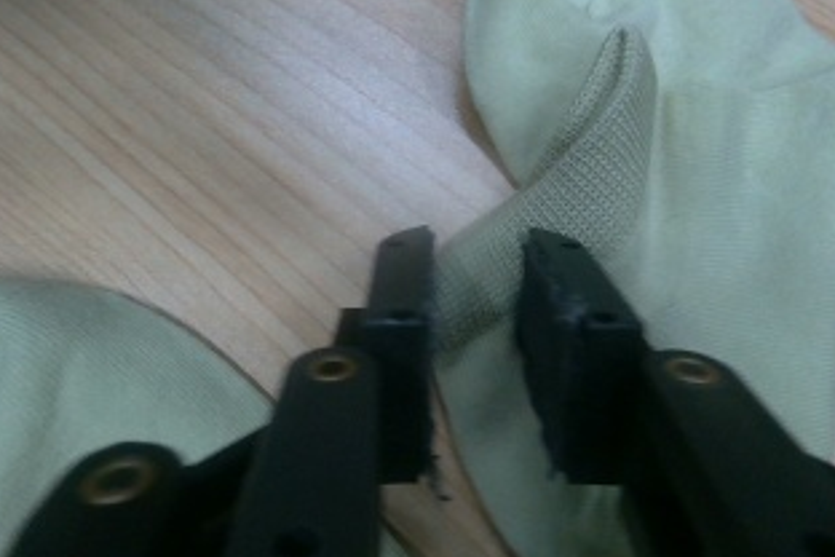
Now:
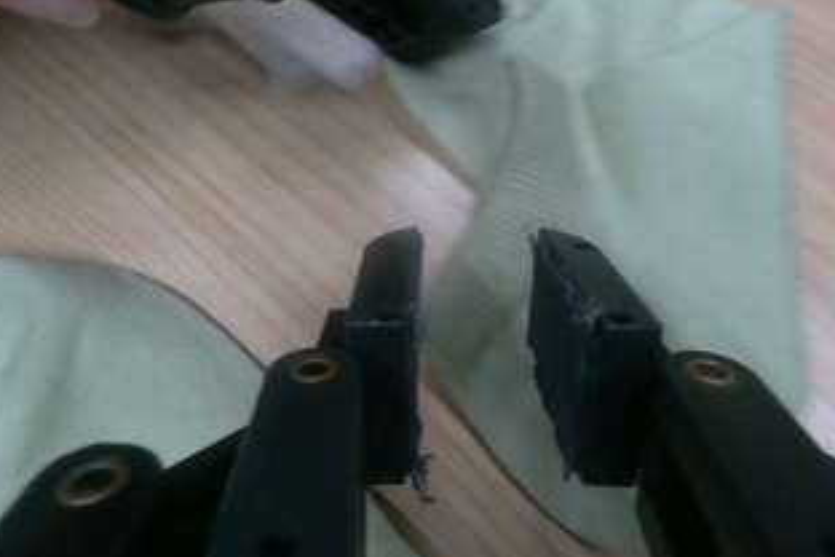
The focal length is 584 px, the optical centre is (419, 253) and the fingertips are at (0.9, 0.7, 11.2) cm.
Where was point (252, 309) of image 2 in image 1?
[262, 337]
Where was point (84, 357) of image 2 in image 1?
[68, 397]
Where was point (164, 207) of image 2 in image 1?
[155, 218]
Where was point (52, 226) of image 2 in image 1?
[22, 239]
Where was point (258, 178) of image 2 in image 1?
[263, 184]
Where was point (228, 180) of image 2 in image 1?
[230, 188]
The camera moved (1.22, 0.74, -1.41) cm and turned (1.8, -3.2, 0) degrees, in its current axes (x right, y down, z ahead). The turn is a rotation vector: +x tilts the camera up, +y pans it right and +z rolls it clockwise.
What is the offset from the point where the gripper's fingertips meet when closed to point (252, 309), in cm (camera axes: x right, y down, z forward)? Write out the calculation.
Match in image 1: (262, 337)
Lens distortion: small
Without the rotation = (262, 337) rotated by (-1.8, 3.2, 0) degrees = (296, 355)
Shift in y = 355 − 309 = 46 px
Pixels from centre = 355 − 253 = 102 px
Depth = (focal length × move down − pixels from centre × move ahead) / shift = (584 × 0.74 − 102 × (-1.41)) / 46 = (432.16 − (-143.82)) / 46 = 575.98 / 46 = 12.5 cm
Right of the camera = (x − centre x) × depth / focal length = (252 − 419) × 12.5 / 584 = -3.6 cm
Down from the camera = (y − centre y) × depth / focal length = (309 − 253) × 12.5 / 584 = 1.2 cm
Offset = (right, down, depth) − fingertips = (-3.6, 1.2, 12.5) − (0.9, 0.7, 11.2) = (-4.5, 0.5, 1.3) cm
Would closing now pinch that exact spot? maybe
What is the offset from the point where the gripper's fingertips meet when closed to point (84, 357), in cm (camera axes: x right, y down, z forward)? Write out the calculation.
Match in image 1: (68, 397)
Lens distortion: small
Without the rotation = (68, 397) rotated by (-1.8, 3.2, 0) degrees = (108, 412)
Shift in y = 412 − 357 = 55 px
Pixels from centre = 412 − 253 = 159 px
Depth = (focal length × move down − pixels from centre × move ahead) / shift = (584 × 0.74 − 159 × (-1.41)) / 55 = (432.16 − (-224.19)) / 55 = 656.35 / 55 = 11.9 cm
Right of the camera = (x − centre x) × depth / focal length = (84 − 419) × 11.9 / 584 = -6.8 cm
Down from the camera = (y − centre y) × depth / focal length = (357 − 253) × 11.9 / 584 = 2.1 cm
Offset = (right, down, depth) − fingertips = (-6.8, 2.1, 11.9) − (0.9, 0.7, 11.2) = (-7.7, 1.4, 0.7) cm
Would closing now pinch that exact spot? no
